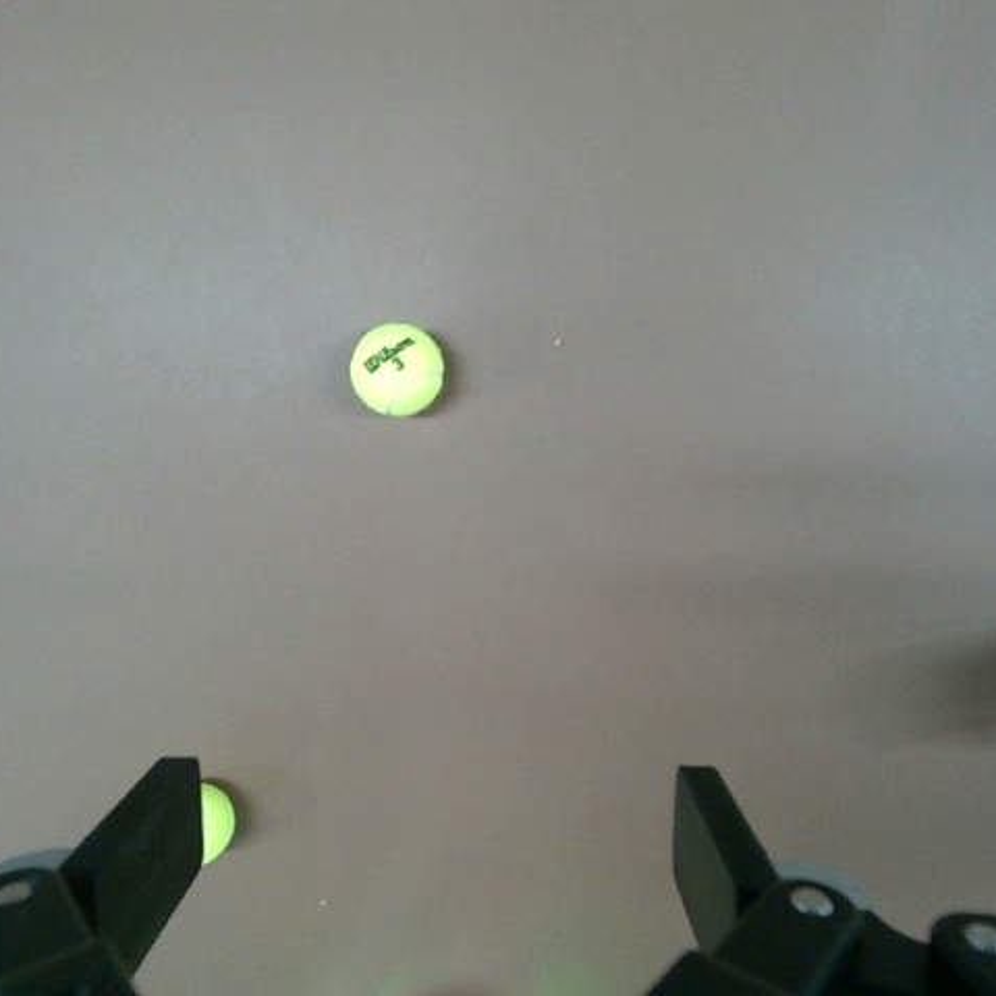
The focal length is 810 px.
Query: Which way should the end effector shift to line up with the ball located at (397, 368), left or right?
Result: left
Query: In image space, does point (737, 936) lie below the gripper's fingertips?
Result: yes
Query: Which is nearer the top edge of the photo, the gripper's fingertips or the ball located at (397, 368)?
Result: the ball located at (397, 368)
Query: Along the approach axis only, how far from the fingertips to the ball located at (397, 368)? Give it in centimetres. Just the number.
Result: 42.4
